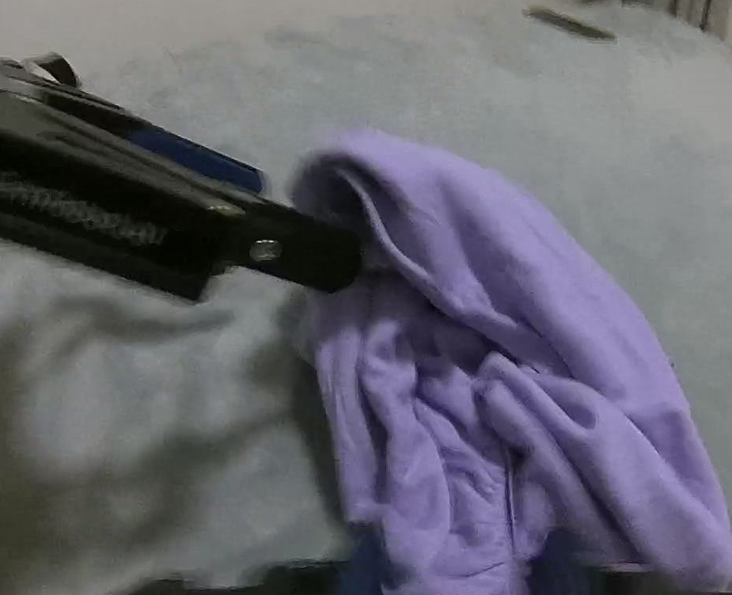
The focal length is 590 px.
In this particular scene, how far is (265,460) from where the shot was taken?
192 millimetres

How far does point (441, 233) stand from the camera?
144 mm

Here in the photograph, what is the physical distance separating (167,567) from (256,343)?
0.10m

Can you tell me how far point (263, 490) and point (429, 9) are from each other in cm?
183.7

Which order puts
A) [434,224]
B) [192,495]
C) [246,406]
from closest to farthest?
[434,224] → [192,495] → [246,406]

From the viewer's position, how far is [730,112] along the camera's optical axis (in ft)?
2.09

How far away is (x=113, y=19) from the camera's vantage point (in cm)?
109.5

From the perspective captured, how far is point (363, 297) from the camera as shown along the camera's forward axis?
0.16m

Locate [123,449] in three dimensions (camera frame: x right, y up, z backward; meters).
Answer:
(-0.088, -0.050, -0.194)

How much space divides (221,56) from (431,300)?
21.58 inches

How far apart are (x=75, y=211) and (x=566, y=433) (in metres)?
0.11

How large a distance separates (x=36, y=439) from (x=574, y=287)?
0.20 m

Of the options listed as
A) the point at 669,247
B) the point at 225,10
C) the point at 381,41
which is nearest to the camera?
the point at 669,247

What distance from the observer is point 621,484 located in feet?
0.36

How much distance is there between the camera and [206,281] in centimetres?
11.6

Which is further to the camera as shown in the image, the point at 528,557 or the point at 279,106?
the point at 279,106

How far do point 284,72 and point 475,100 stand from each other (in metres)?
0.19

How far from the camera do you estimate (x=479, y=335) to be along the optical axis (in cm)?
14.4

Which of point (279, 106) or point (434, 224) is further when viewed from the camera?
point (279, 106)

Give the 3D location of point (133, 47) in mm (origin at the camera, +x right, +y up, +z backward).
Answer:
(-529, 570, -1160)

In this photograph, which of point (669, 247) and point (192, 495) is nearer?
point (192, 495)

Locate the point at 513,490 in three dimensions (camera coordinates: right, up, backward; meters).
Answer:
(0.033, -0.043, -0.124)

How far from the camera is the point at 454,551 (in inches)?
4.60
